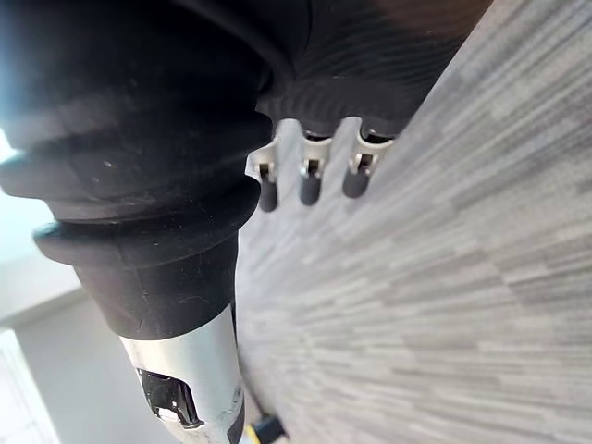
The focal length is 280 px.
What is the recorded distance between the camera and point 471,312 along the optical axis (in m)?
0.68

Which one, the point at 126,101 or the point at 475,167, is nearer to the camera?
the point at 126,101

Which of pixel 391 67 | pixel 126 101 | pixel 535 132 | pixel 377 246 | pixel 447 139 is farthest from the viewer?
pixel 377 246

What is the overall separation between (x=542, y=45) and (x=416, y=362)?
87.8cm

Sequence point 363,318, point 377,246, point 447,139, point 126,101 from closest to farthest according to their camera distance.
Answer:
point 126,101 → point 447,139 → point 377,246 → point 363,318

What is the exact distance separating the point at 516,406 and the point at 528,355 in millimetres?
188

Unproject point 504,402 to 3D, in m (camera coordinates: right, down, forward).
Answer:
(0.568, 0.443, 0.712)

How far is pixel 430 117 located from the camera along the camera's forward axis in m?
0.57

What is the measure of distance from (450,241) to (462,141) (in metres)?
0.23

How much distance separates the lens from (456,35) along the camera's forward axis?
0.06 meters

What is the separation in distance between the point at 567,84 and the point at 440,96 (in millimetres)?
190

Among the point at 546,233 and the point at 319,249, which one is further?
the point at 319,249

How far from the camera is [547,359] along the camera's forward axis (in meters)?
0.58

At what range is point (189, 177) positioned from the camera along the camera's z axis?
46 mm

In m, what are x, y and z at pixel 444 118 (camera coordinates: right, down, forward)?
(0.313, -0.227, 0.551)

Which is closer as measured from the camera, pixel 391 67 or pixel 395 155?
pixel 391 67

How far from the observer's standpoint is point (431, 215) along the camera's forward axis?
660mm

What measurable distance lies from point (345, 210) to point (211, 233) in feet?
2.85

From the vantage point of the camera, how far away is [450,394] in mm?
854

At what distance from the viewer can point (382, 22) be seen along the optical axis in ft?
0.17

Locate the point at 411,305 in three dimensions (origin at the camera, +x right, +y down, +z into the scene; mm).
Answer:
(374, 219, 835)

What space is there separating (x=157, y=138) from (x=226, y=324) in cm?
4.6

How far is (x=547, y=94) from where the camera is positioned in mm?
417
